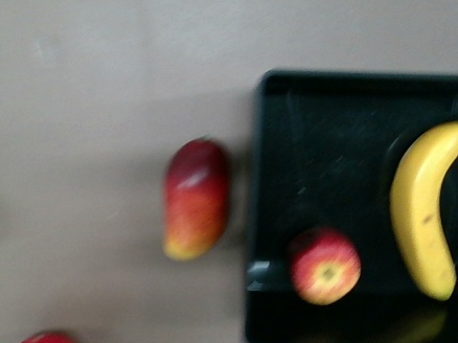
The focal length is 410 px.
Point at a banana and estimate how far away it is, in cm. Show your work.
Pixel: (424, 166)
Edges: (413, 277), (451, 123)
Apparent size = sqrt((451 - 413)**2 + (277 - 123)**2) = 159 px
Physical size ~ 16.1 cm
Distance = focal length * physical size / apparent size = 410 * 16.1 / 159 = 41.5 cm
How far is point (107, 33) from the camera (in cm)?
38.0
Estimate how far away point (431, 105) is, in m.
0.40
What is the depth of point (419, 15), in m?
0.37
